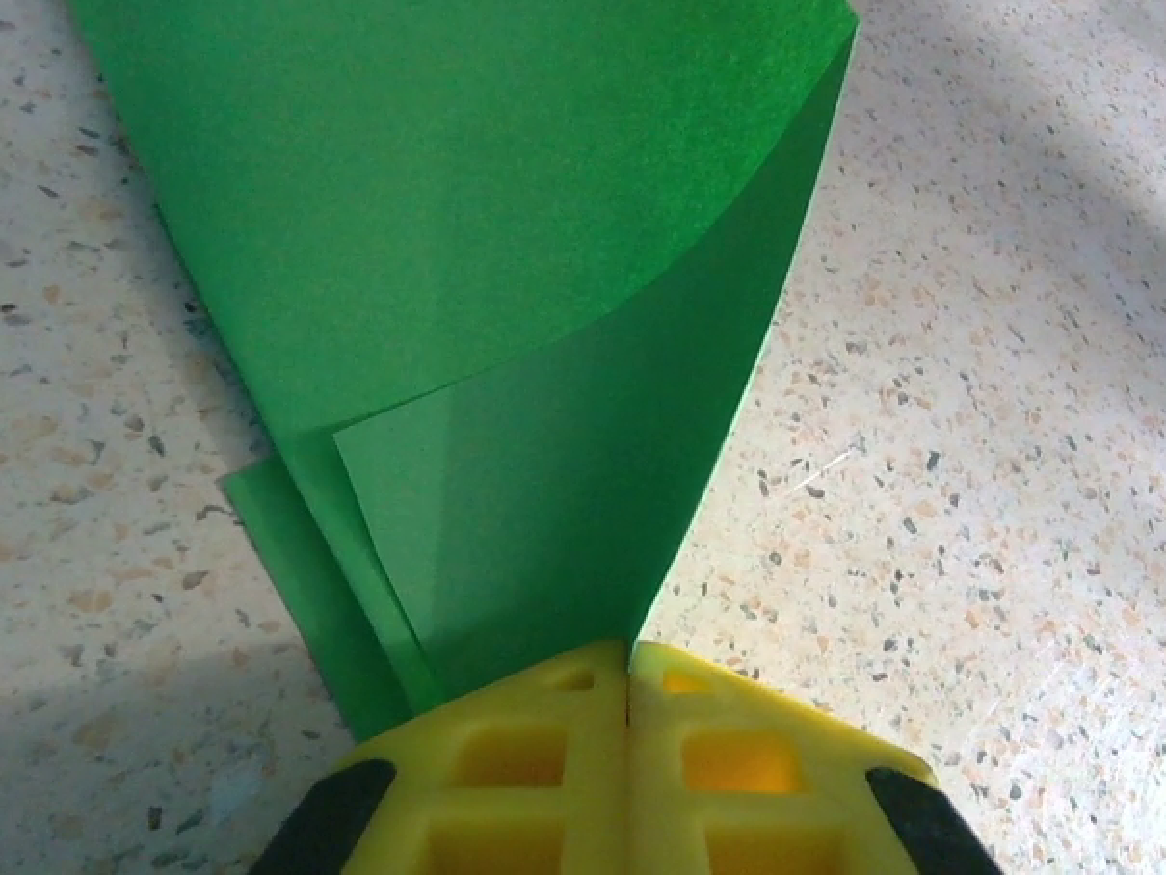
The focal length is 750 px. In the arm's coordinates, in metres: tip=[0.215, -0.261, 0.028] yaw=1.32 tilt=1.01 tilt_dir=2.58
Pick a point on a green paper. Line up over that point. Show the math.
Green paper: pixel (482, 195)
Going straight down, the gripper lands at: (572, 700)
Gap right in the image ≈ -0.019 m
Gap up in the image ≈ 0.091 m
Image right, in the arm's axes = (cos(yaw), sin(yaw)) = (cos(1.32), sin(1.32)) = (0.248, 0.969)
Image up, in the arm's axes = (-sin(yaw), cos(yaw)) = (-0.969, 0.248)
Move = gap right × image right + gap up × image up = -0.019 × (0.248, 0.969) + 0.091 × (-0.969, 0.248) = (-0.093, 0.004) m
Goal = tip + move = (0.215, -0.261) + (-0.093, 0.004) = (0.122, -0.257) m
Length of the move = √((-0.093)² + 0.004²) = 0.093 m
Lined up already (within 0.02 m)? 0.093 ≥ 0.02, so no
